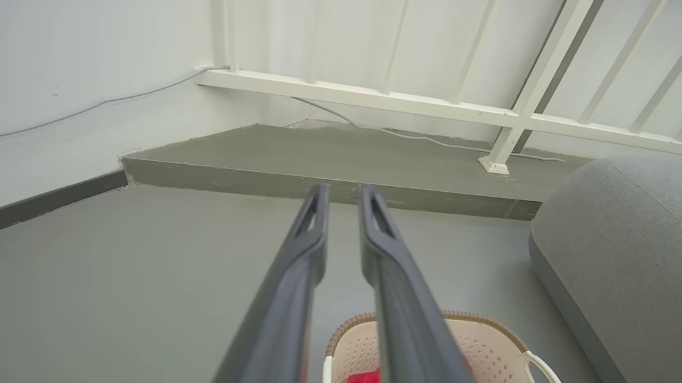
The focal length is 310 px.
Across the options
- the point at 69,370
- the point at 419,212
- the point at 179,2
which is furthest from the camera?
the point at 419,212

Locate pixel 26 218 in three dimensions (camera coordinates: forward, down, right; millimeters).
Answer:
(592, 58, -655)

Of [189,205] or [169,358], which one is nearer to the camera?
[169,358]

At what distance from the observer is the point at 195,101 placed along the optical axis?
2.432 feet

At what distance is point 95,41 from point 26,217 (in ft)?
1.301

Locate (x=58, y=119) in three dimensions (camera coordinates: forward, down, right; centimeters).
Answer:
(54.6, -13.8, -54.4)

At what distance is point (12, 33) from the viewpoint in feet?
1.417

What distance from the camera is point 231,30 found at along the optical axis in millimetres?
672

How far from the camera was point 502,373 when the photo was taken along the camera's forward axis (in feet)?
1.478

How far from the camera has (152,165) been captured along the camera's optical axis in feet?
2.311

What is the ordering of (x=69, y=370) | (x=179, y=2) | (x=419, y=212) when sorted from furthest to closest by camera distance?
(x=419, y=212)
(x=179, y=2)
(x=69, y=370)

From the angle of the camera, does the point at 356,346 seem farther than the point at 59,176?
No

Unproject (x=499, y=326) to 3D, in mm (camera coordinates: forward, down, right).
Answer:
(454, 196, 231)

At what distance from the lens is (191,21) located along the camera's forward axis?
626 millimetres

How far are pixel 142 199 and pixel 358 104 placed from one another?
0.570m

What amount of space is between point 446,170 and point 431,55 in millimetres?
359

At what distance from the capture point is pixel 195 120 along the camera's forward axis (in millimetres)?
771

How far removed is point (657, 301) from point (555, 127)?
0.562 metres

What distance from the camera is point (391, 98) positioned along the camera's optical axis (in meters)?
0.769

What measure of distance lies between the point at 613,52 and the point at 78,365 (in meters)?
1.418

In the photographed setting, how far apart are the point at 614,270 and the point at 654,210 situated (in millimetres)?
108

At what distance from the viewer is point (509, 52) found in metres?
0.925

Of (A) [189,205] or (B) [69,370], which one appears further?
(A) [189,205]
